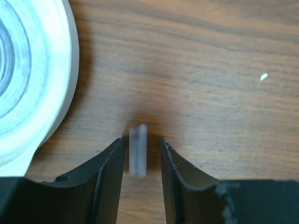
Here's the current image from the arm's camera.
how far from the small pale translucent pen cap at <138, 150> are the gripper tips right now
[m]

I estimate 0.009 metres.

